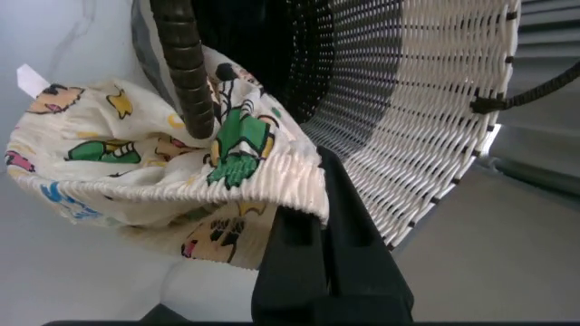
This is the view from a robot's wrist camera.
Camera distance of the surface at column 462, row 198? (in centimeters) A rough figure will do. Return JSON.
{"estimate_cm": 106}

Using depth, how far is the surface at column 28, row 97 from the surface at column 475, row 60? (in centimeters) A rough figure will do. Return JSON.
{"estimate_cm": 66}

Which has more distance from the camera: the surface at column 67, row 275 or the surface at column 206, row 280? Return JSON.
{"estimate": "surface at column 206, row 280"}

